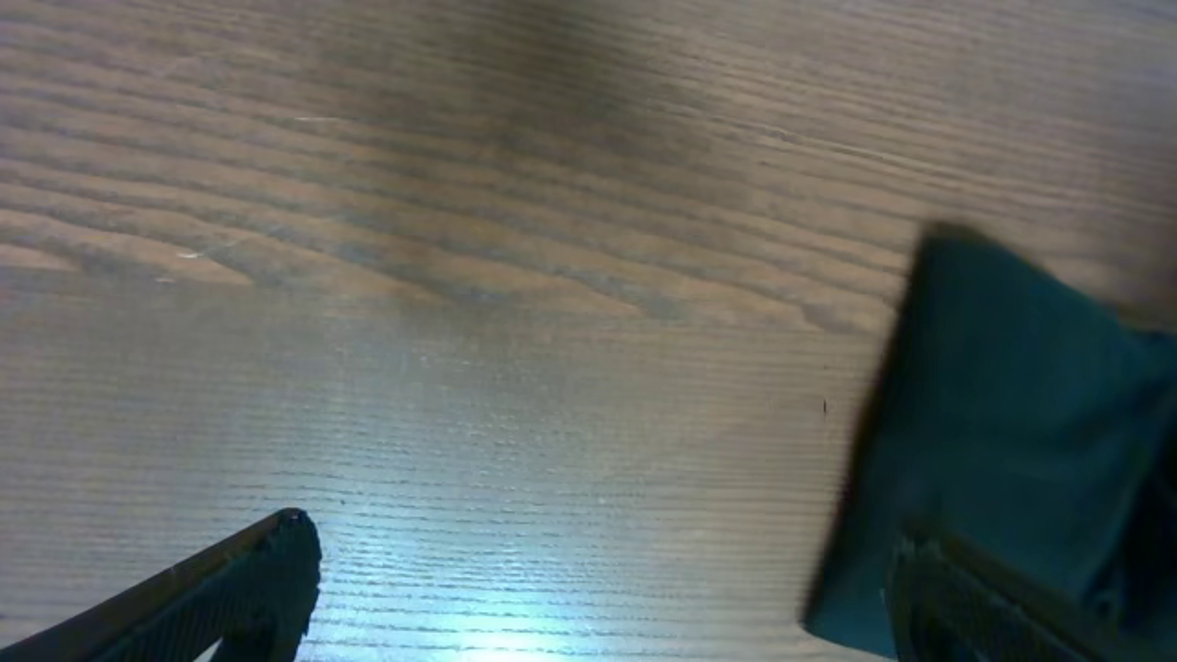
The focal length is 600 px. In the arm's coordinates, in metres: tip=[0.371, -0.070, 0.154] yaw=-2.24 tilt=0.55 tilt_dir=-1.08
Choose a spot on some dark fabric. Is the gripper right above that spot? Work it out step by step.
Dark fabric: pixel (1019, 420)
Spot straight below the gripper: (499, 428)
Error right in the picture ≈ 0.265 m
Error up in the picture ≈ 0.000 m
Picture right, in the arm's axes = (cos(yaw), sin(yaw)) = (cos(-2.24), sin(-2.24)) = (-0.620, -0.784)
Picture up, in the arm's axes = (-sin(yaw), cos(yaw)) = (0.784, -0.620)
Move = error right · picture right + error up · picture up = 0.265 · (-0.620, -0.784) + 0.000 · (0.784, -0.620) = (-0.164, -0.208) m
Goal = tip + move = (0.371, -0.070) + (-0.164, -0.208) = (0.207, -0.278) m
Length of the move = √((-0.164)² + (-0.208)²) = 0.265 m
Lined up (within 0.02 m)? 0.265 ≥ 0.02, so no
